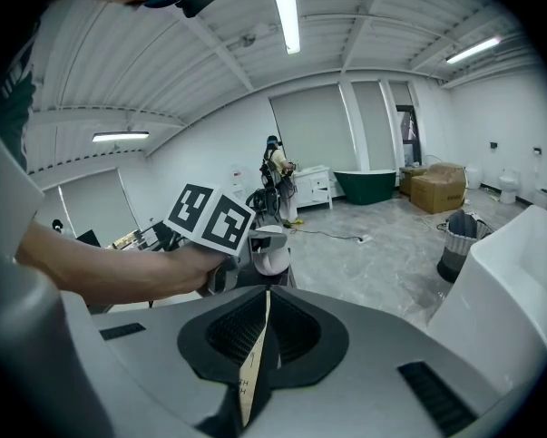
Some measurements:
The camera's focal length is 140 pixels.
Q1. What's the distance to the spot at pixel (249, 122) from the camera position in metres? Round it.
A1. 2.6 m.

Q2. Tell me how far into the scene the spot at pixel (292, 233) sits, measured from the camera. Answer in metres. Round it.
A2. 2.0 m.

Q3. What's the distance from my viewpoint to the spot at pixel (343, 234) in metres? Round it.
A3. 1.6 m.

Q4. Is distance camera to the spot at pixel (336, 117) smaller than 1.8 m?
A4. No.

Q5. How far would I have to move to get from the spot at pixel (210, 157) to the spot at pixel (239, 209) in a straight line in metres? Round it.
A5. 3.5 m.

